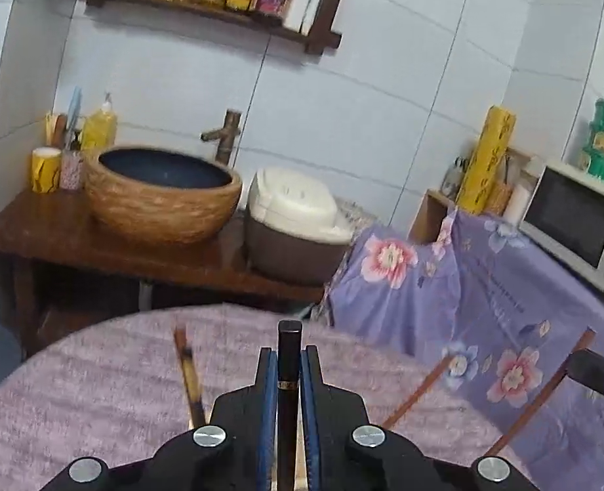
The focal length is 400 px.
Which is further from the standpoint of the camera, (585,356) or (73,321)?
(73,321)

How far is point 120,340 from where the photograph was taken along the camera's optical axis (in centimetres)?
53.5

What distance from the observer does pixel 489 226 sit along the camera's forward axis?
1094 mm

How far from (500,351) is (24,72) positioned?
1.35 metres

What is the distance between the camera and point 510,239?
1.01 meters

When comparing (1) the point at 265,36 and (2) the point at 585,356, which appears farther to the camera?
(1) the point at 265,36

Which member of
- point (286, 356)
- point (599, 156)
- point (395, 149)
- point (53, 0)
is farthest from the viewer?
point (395, 149)

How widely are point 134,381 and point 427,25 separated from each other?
1.29 meters

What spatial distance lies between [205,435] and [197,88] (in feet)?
3.77

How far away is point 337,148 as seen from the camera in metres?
1.26

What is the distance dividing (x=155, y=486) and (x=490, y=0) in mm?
1587

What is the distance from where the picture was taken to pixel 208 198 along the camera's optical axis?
0.81 metres

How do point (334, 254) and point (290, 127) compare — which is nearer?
point (334, 254)

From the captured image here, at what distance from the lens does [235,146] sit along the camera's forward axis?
1.18 metres

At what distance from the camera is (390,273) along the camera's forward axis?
0.92m

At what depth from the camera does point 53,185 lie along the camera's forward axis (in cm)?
92.4

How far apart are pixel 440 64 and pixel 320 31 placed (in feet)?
1.48

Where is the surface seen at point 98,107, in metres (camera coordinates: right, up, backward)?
(-0.589, 0.406, -1.014)

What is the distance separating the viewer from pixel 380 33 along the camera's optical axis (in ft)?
3.69

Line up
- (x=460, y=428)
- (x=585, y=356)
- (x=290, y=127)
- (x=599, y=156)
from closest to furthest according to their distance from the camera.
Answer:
(x=585, y=356) → (x=460, y=428) → (x=599, y=156) → (x=290, y=127)

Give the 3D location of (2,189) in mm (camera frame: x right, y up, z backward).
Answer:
(-697, 137, -742)

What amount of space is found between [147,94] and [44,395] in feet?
2.97

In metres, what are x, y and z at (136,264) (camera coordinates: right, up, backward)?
(-0.333, -0.038, -0.765)
